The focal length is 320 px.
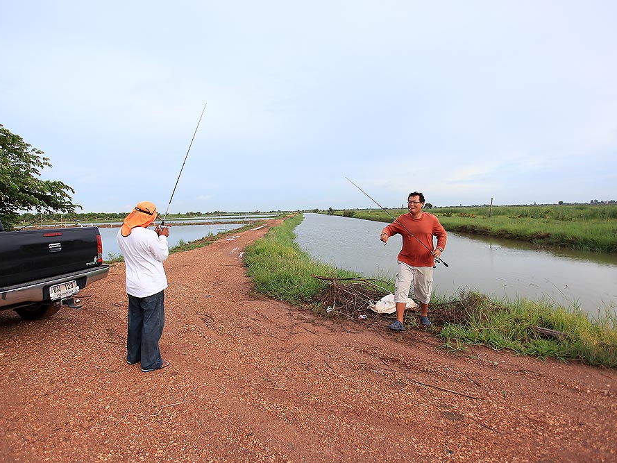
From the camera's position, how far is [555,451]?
2189mm

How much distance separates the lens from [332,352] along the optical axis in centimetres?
373

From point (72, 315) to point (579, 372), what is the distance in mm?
6469

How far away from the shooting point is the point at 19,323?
4.19 meters

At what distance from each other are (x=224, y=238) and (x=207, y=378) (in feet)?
57.1

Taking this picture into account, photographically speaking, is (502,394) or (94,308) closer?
(502,394)

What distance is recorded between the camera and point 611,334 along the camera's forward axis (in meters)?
3.79

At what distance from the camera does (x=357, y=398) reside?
278 cm

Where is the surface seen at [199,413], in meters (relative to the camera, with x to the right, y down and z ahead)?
(-0.87, 1.44, 2.49)

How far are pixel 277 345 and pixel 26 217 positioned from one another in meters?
7.98

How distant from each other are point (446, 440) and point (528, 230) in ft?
65.7

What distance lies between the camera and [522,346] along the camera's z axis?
12.8 feet

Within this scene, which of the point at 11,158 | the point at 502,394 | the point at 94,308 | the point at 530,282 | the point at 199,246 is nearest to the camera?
the point at 502,394

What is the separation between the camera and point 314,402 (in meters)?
2.71

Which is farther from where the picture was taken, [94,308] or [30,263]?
[94,308]

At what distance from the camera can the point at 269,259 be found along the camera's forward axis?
28.6ft

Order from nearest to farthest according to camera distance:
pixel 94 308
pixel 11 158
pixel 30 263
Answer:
pixel 30 263
pixel 94 308
pixel 11 158

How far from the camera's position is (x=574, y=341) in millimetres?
3856

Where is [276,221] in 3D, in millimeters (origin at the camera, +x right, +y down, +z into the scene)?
(-4287, -1245, 42077)

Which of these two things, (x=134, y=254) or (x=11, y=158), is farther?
(x=11, y=158)

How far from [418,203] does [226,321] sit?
327 centimetres

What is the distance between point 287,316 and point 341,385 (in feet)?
7.17

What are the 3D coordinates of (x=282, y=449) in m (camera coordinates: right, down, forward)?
(-0.18, 1.48, 2.14)
